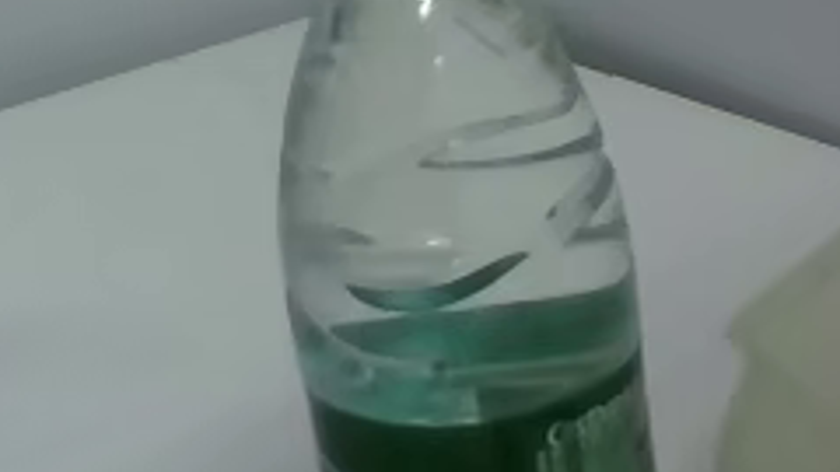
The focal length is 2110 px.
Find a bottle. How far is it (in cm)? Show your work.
Position in the image: (456, 236)
Opposite edges: (295, 330), (636, 291)
Size in pixels = √((636 - 295)² + (330 - 291)²) = 343 px
Physical size ≈ 5.7 cm
Distance = focal length · physical size / size in pixels = 2110 · 5.7 / 343 = 35.1 cm
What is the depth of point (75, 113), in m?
0.809
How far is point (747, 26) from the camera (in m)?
0.684
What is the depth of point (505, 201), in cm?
34.1
